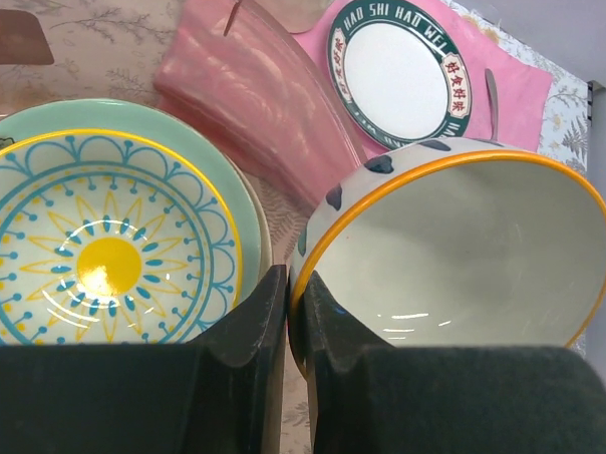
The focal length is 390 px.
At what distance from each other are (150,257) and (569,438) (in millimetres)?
209

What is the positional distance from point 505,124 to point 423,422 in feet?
1.918

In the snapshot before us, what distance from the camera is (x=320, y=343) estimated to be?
0.262 feet

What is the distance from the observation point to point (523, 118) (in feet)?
1.781

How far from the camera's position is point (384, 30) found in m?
0.470

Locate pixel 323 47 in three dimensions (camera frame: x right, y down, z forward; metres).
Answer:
(0.023, -0.198, 0.435)

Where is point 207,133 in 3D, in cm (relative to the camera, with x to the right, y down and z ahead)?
(-8.5, -8.3, 34.9)

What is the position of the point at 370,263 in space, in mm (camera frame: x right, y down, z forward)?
(28, 15, 166)

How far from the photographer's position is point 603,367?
527 mm

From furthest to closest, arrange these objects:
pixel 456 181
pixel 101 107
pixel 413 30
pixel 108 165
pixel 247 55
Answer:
pixel 413 30, pixel 247 55, pixel 101 107, pixel 108 165, pixel 456 181

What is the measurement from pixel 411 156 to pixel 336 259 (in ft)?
0.190

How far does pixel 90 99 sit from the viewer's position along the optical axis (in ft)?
0.835

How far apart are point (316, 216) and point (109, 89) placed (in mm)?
301

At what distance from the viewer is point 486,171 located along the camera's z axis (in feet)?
0.459

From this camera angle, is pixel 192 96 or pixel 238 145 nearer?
pixel 192 96

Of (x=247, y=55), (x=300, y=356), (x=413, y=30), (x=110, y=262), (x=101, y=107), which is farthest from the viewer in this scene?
(x=413, y=30)

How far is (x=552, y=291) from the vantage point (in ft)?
0.501

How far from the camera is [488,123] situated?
521 mm

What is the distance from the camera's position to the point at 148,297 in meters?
0.211

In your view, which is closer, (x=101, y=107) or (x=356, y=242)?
(x=356, y=242)

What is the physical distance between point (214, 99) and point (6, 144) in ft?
0.495

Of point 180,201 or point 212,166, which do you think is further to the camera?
point 212,166

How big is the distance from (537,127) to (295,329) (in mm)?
566
